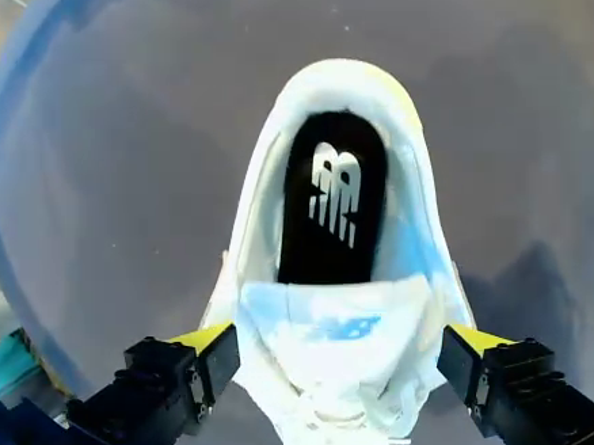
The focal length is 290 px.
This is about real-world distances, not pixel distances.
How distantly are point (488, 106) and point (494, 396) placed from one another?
0.219 metres

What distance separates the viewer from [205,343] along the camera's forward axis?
0.088 meters

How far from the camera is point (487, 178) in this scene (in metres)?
0.187

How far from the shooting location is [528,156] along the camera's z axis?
18.0 centimetres

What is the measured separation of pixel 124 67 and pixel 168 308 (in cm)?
23.4

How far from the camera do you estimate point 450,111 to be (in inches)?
7.34

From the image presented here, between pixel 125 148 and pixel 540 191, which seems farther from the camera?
pixel 125 148

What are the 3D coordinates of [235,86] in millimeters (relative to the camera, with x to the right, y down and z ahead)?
(-52, -106, 205)

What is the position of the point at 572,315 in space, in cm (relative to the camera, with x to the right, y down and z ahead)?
(28.5, 10.1, 18.2)

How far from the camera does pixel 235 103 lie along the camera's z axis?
0.206 m

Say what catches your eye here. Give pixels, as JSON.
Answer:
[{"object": "dark insole", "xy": [327, 196]}, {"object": "tongue", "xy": [327, 324]}]

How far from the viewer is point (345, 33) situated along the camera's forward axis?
191 mm

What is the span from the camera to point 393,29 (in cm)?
18.6

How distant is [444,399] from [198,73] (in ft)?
1.197

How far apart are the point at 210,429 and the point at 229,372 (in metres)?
0.219

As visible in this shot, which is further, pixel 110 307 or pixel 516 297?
pixel 110 307

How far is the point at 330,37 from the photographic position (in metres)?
0.193
